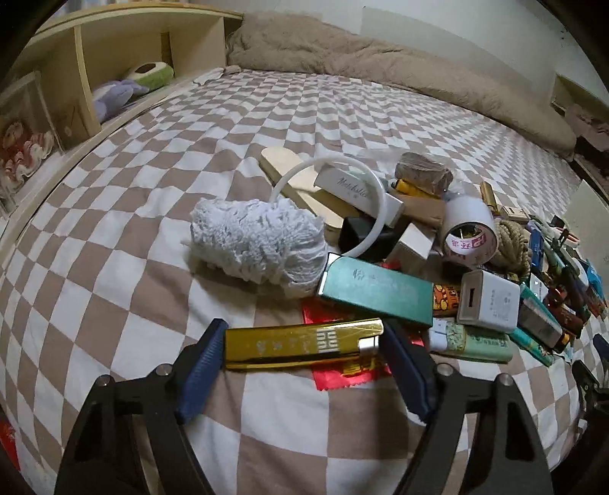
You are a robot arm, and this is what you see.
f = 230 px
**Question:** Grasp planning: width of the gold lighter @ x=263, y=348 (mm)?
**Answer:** Looks like 19 mm.

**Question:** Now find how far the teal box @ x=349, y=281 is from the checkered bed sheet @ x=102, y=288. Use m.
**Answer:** I'd say 0.155 m.

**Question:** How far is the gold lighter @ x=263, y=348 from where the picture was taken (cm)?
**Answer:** Maybe 9.8 cm.

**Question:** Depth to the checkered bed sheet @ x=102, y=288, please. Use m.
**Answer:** 0.111 m or so.

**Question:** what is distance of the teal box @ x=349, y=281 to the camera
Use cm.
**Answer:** Depth: 11.6 cm.

